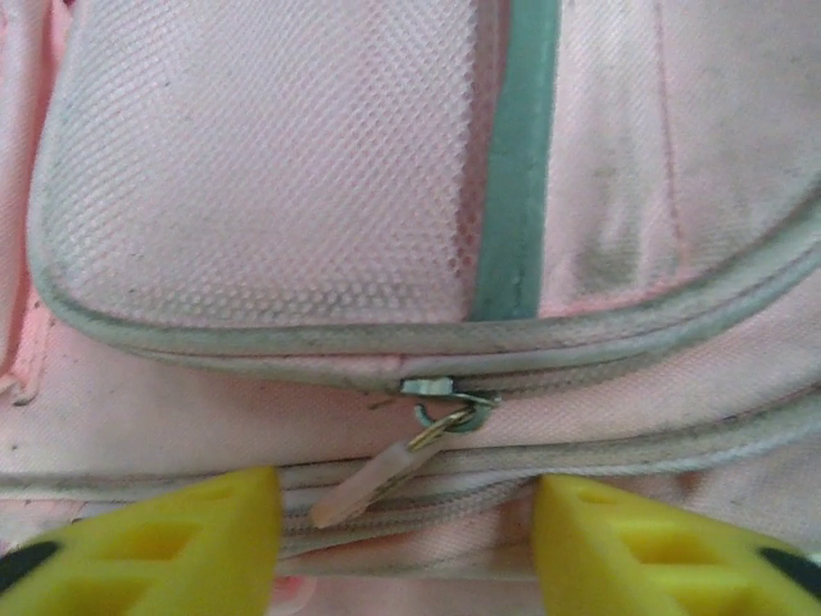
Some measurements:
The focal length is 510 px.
<question>my fingertips and the smooth green strip near <518, 167>, less than 4.1 inches apart?</question>
<answer>Yep</answer>
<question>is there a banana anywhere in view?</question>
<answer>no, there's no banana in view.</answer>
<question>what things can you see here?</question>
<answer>pink fabric bag, mesh pocket, zippers, zipper pull, green strip, yellow gripper fingers</answer>
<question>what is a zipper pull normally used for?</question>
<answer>it's for gripping and sliding a zipper open or closed.</answer>
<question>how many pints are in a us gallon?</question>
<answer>8 pints</answer>
